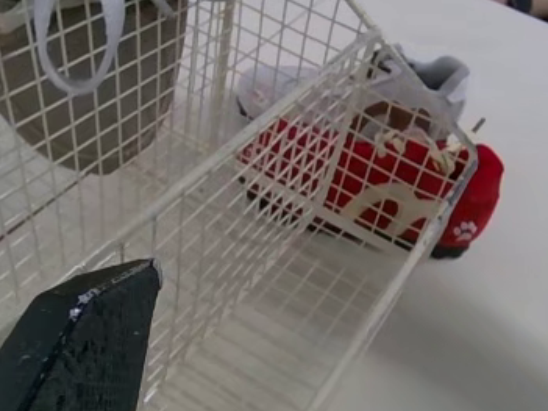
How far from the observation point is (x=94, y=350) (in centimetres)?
7.4

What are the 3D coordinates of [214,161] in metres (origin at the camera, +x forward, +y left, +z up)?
(0.200, 0.019, 0.014)

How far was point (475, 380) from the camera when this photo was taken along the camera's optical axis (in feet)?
1.041

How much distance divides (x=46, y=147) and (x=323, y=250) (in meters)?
0.171

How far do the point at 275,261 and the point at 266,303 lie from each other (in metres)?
0.031

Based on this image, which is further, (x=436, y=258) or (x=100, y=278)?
(x=436, y=258)

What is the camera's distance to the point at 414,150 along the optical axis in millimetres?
355

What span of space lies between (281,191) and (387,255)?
0.077 meters

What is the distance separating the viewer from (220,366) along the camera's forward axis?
30.4 centimetres

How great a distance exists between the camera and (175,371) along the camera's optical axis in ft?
0.985

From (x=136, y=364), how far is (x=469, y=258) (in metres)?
0.334

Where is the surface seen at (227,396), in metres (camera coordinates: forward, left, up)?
(0.292, 0.022, -0.091)

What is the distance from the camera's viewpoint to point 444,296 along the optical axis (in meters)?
0.361

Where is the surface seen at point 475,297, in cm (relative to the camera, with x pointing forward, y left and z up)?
(36.4, -12.2, -5.6)

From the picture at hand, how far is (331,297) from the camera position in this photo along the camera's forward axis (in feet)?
1.139

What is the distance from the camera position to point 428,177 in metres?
0.348

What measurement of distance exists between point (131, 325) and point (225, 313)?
0.803ft

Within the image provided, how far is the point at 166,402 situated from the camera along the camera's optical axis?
0.939 feet

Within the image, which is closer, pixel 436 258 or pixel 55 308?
pixel 55 308

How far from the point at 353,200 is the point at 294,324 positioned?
8.1 cm
